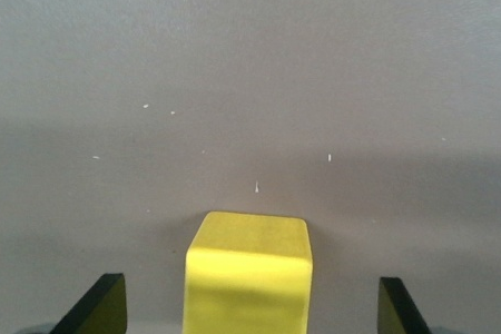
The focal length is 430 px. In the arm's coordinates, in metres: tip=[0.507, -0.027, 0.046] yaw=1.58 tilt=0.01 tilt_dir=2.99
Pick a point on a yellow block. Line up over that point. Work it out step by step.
Yellow block: pixel (249, 292)
Spot straight below the gripper: (256, 287)
Offset right in the picture ≈ -0.003 m
Offset up in the picture ≈ -0.001 m
Picture right, in the arm's axes = (cos(yaw), sin(yaw)) = (cos(1.58), sin(1.58)) = (-0.009, 1.000)
Picture up, in the arm's axes = (-sin(yaw), cos(yaw)) = (-1.000, -0.009)
Move = offset right × picture right + offset up × picture up = -0.003 × (-0.009, 1.000) + (-0.001) × (-1.000, -0.009) = (0.001, -0.003) m
Goal = tip + move = (0.507, -0.027) + (0.001, -0.003) = (0.508, -0.030) m
Length of the move = √(0.001² + (-0.003)²) = 0.003 m
Already lined up (within 0.02 m)? 0.003 < 0.02, so yes
